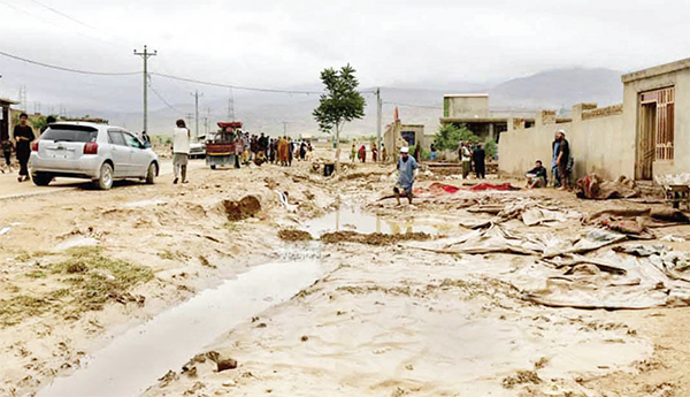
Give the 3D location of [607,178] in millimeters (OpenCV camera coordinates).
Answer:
(6983, -520, 16891)

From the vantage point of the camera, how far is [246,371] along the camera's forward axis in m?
4.20

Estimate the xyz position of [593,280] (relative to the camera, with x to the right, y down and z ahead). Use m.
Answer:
(2.68, 0.88, 6.85)

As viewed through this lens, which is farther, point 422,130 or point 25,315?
point 422,130

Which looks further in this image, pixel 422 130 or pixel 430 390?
pixel 422 130

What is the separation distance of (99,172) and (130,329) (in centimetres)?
954

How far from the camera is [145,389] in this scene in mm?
4176

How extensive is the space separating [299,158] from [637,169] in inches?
1623

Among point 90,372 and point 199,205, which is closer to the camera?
point 90,372

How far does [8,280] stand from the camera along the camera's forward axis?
577 cm

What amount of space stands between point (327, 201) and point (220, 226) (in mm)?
8847

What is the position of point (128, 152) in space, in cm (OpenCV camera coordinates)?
(-527, -112, 1545)

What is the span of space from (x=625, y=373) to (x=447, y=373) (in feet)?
3.74

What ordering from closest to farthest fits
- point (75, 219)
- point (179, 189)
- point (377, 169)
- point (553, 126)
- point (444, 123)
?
1. point (75, 219)
2. point (179, 189)
3. point (553, 126)
4. point (377, 169)
5. point (444, 123)

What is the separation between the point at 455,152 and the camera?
160 ft

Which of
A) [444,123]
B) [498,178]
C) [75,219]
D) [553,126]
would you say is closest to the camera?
[75,219]

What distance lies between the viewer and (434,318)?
225 inches

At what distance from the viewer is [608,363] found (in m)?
4.41

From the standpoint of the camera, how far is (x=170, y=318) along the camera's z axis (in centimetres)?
587

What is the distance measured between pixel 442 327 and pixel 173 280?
3.01 meters

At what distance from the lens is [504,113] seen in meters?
64.1

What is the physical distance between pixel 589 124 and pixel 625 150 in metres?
2.63

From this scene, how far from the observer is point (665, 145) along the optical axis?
14.6 meters
